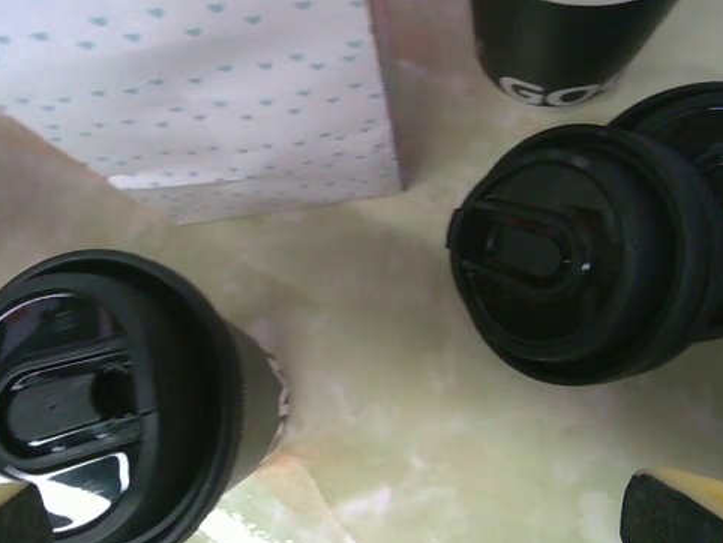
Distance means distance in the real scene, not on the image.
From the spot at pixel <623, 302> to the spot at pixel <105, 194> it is 24.2 centimetres.
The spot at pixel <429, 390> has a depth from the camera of 24.7 centimetres.
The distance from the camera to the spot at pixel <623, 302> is 17.5 centimetres.
